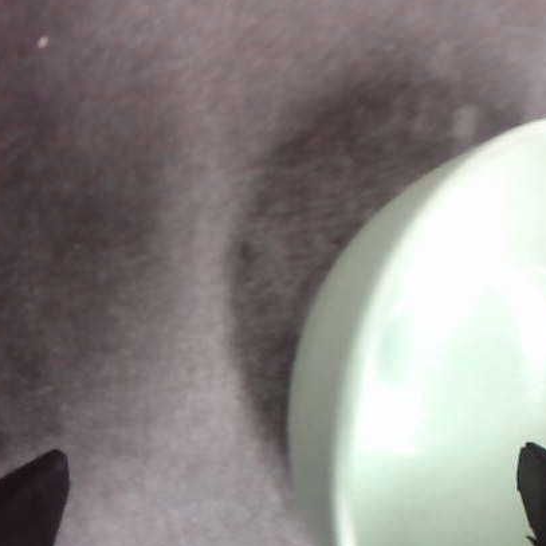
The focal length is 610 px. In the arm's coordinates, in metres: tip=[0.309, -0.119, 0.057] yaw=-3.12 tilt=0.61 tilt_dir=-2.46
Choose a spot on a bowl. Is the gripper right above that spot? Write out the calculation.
Bowl: pixel (527, 332)
Going straight down, the gripper lands at: (300, 463)
Offset right in the image ≈ 0.094 m
Offset up in the image ≈ 0.024 m
Image right, in the arm's axes = (cos(yaw), sin(yaw)) = (cos(-3.12), sin(-3.12)) = (-1.000, -0.022)
Image up, in the arm's axes = (-sin(yaw), cos(yaw)) = (0.022, -1.000)
Move = offset right × image right + offset up × image up = 0.094 × (-1.000, -0.022) + 0.024 × (0.022, -1.000) = (-0.093, -0.026) m
Target = tip + move = (0.309, -0.119) + (-0.093, -0.026) = (0.216, -0.145) m
Distance to move = √((-0.093)² + (-0.026)²) = 0.097 m
Lined up (within 0.02 m)? 0.097 ≥ 0.02, so no
